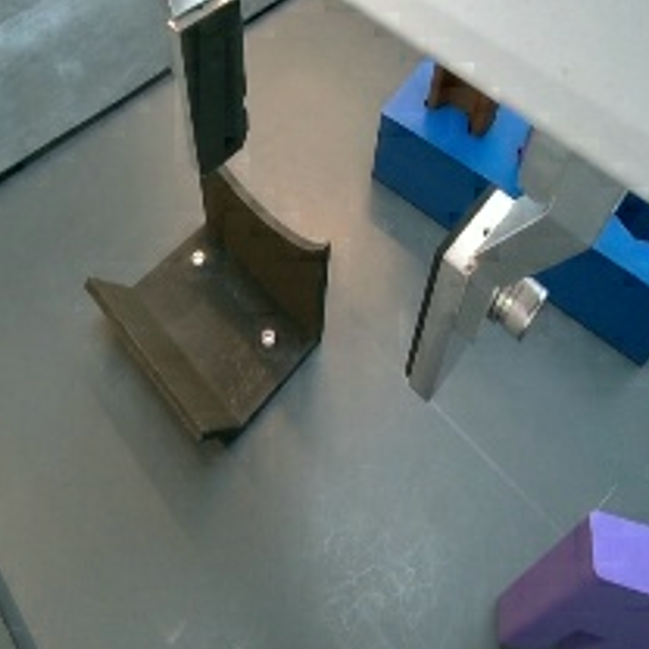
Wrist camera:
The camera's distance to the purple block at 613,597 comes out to 19.5 cm.
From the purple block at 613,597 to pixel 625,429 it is 16.4 cm.
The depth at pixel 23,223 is 37.8 cm.
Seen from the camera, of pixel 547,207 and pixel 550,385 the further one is pixel 550,385.
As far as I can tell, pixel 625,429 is 33.2 cm from the camera.
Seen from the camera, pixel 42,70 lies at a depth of 41.0 cm.
